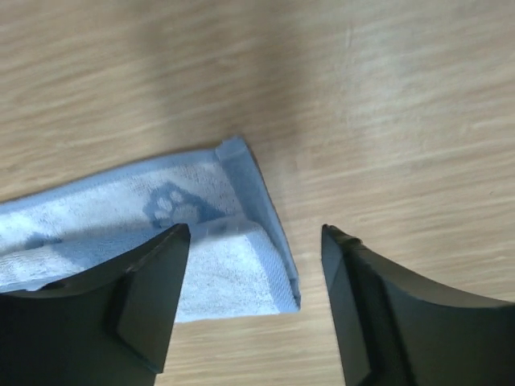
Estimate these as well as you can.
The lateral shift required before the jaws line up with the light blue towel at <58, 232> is 0.130 m left.
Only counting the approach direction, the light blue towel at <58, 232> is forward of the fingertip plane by 0.030 m.
